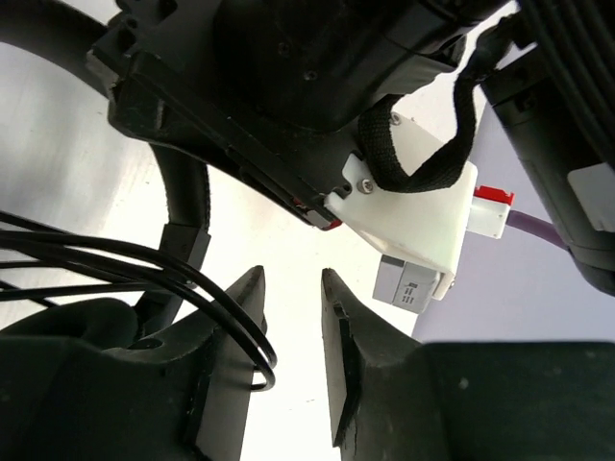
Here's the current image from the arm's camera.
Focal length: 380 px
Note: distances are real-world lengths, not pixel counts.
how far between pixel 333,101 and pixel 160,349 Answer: 8.0 cm.
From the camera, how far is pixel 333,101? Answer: 10.9 cm.
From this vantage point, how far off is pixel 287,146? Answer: 12.1 cm.
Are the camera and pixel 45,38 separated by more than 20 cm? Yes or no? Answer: No.
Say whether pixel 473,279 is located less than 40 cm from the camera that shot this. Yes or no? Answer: No.
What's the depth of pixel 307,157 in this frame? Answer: 12.4 cm.
